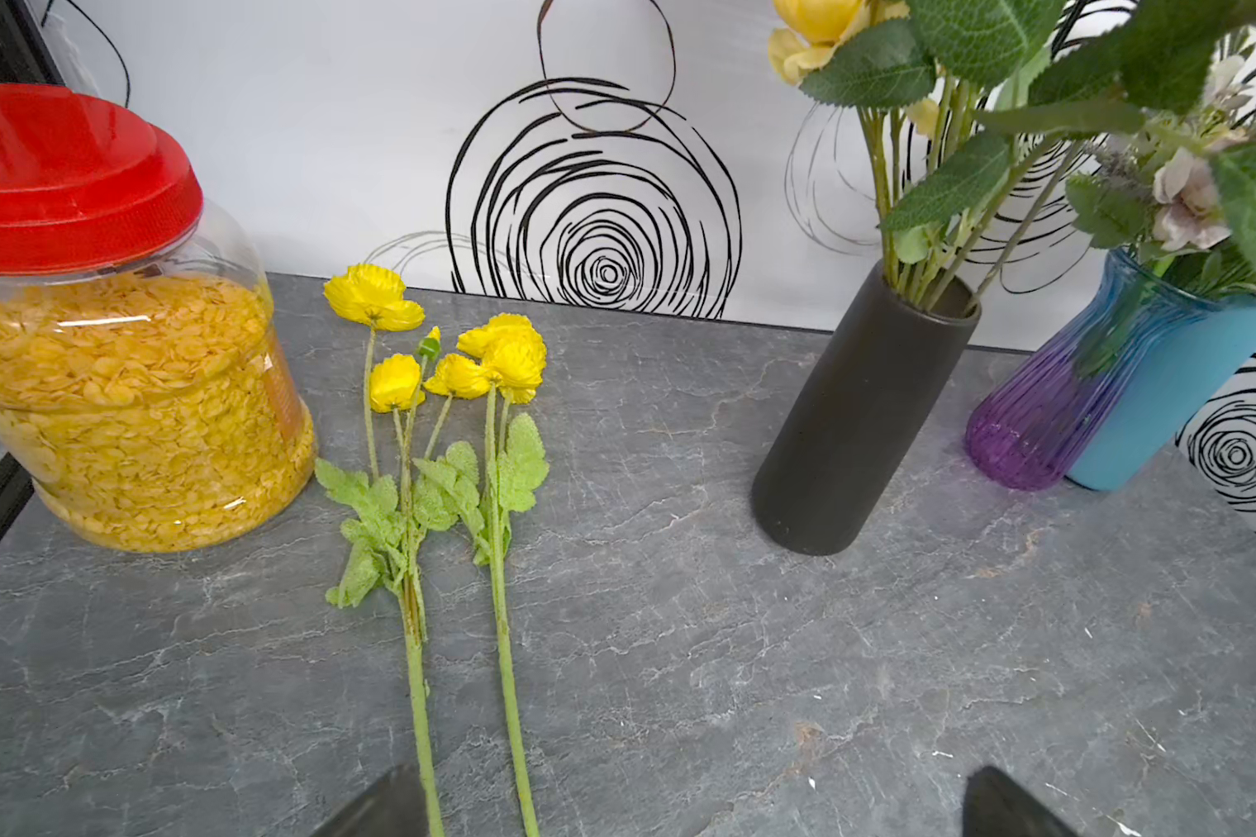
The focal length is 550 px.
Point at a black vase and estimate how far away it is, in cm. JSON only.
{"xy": [892, 355], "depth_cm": 33.4}
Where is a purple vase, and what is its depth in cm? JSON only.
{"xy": [1034, 425], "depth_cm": 54.4}
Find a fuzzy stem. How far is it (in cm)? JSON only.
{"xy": [495, 507], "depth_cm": 38.5}
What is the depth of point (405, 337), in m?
0.51
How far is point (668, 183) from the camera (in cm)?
57.6
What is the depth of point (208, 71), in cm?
44.4
